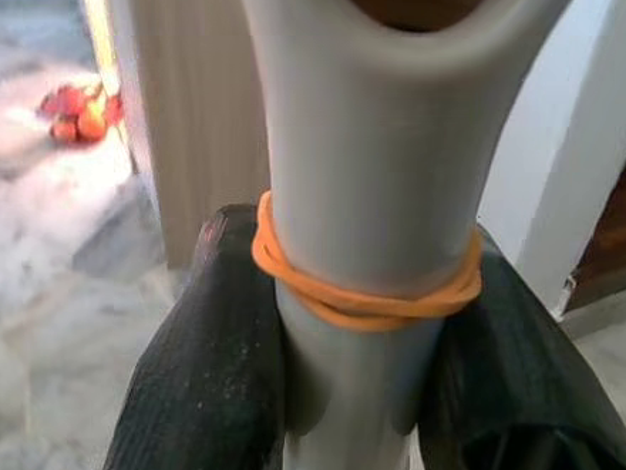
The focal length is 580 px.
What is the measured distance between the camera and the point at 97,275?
45.32 inches

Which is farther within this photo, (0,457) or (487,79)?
(0,457)

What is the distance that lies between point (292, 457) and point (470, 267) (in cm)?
4.2

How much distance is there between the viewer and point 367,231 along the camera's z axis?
0.186 ft

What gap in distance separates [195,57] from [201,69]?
2.1 centimetres

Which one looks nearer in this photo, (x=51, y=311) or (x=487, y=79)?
(x=487, y=79)

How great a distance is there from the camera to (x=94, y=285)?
1.131 m

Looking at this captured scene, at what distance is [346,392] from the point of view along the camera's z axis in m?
0.071

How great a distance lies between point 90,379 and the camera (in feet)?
3.185

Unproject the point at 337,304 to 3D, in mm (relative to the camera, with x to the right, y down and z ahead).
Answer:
(3, 7, 60)

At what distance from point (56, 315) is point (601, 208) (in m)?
0.932

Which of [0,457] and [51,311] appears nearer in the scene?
[0,457]

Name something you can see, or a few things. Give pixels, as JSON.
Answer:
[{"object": "pale broom handle", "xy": [376, 183]}, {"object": "orange rubber band", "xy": [360, 289]}]

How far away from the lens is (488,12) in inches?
2.36

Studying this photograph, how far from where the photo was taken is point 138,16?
82.9cm

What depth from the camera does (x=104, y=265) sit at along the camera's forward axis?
117.3 centimetres

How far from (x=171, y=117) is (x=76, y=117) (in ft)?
2.159

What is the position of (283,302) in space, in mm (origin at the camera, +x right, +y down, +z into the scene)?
(-3, 7, 65)
